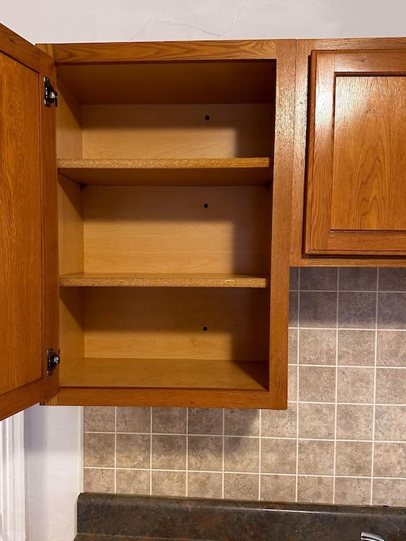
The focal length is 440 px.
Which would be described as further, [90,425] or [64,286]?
[90,425]

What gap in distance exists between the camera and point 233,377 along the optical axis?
1150 millimetres

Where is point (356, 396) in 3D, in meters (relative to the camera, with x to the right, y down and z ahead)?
(0.47, 0.39, 1.36)

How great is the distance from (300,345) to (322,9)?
100 cm

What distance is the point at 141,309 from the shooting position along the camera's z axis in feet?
4.42

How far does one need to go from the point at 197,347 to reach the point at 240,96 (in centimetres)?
74

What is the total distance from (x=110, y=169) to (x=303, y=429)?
96 cm

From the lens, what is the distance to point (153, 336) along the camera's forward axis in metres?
1.35

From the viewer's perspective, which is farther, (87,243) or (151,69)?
(87,243)

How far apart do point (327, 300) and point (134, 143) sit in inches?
29.8

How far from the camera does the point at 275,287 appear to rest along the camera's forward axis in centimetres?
103

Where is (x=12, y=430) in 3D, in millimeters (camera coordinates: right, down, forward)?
(-598, 504, 1357)

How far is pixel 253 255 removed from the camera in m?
1.32

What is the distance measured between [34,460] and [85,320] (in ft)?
1.58

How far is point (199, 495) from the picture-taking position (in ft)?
4.52

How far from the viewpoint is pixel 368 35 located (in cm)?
131

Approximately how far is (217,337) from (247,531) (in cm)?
60

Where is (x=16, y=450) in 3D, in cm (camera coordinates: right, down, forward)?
(-59, 57, 137)

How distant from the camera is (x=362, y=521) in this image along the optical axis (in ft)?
4.32

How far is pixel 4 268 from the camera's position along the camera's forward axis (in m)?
0.85
